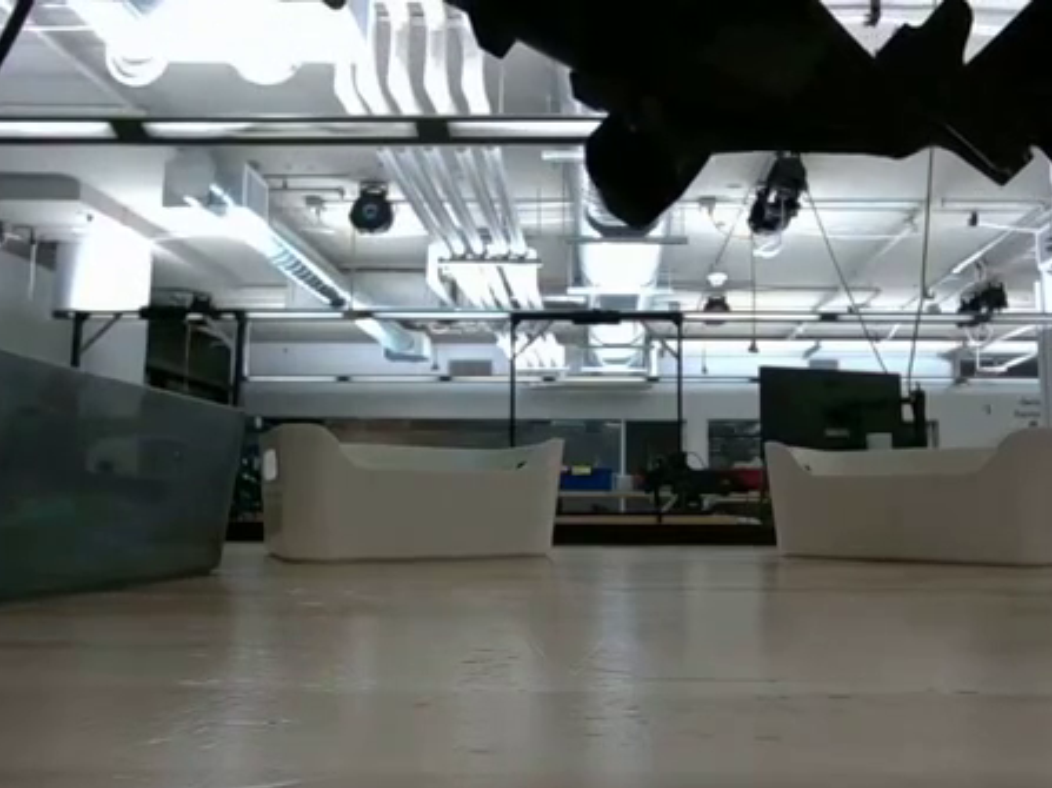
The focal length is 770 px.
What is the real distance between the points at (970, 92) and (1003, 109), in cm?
1.6
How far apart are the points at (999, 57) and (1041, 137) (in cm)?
11.1
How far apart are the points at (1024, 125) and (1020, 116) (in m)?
0.10
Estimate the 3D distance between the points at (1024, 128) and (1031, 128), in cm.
0.4
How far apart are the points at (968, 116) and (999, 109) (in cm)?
1.0
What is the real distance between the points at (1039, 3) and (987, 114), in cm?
3.4
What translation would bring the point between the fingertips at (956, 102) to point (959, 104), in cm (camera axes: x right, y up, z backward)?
0.0, -0.2, 0.2
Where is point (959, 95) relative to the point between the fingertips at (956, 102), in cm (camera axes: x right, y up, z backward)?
-0.1, 0.0, 0.5
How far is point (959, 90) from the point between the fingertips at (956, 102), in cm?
0.5
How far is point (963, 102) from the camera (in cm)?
24.7
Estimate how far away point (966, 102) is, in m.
0.25
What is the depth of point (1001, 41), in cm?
24.4
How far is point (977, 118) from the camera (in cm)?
25.5
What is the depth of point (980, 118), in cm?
25.5
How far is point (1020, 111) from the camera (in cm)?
25.5
